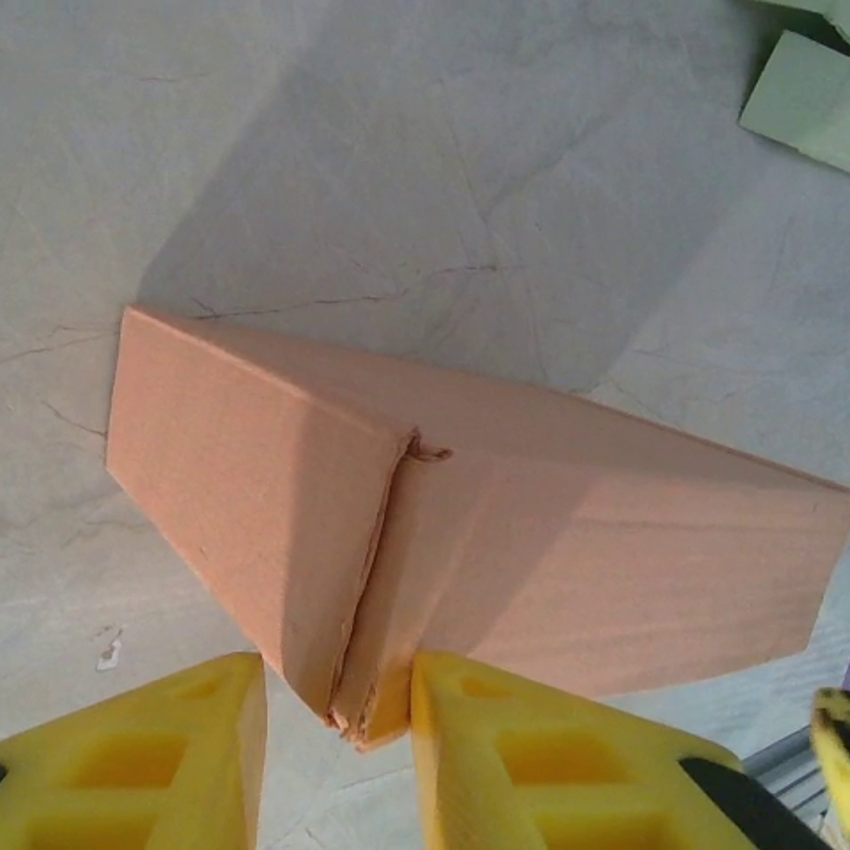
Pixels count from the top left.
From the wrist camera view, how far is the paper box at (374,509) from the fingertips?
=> Roughly 27 millimeters.
